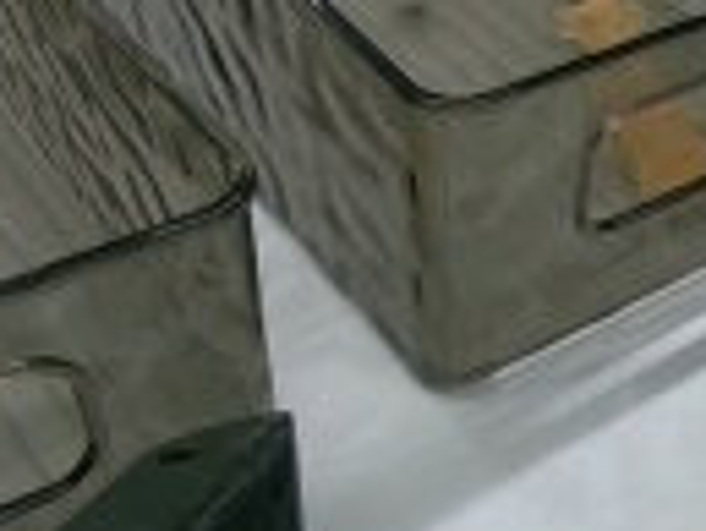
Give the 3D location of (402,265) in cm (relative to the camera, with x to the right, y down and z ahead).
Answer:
(1.1, 0.0, 24.5)

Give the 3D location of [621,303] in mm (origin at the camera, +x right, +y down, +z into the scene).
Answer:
(61, 8, 271)

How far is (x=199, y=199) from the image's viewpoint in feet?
0.725

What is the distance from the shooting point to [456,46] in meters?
0.354

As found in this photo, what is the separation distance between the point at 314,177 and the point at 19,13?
68mm

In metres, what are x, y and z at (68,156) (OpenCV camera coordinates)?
(-0.061, -0.023, 0.295)

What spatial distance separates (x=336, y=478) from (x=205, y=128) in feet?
0.258

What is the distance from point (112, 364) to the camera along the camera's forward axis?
0.652 ft

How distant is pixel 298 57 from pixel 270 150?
4.1 centimetres

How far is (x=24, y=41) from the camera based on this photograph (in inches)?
11.27

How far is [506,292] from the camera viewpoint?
247 mm

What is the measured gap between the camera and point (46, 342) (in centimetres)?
18.9

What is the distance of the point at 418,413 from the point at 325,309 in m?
0.038

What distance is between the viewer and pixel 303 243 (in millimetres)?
296

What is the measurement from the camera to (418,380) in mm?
264

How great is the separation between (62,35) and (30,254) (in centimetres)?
6.0

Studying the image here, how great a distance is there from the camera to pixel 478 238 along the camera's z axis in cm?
23.3

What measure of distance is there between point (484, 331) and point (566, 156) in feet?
0.144
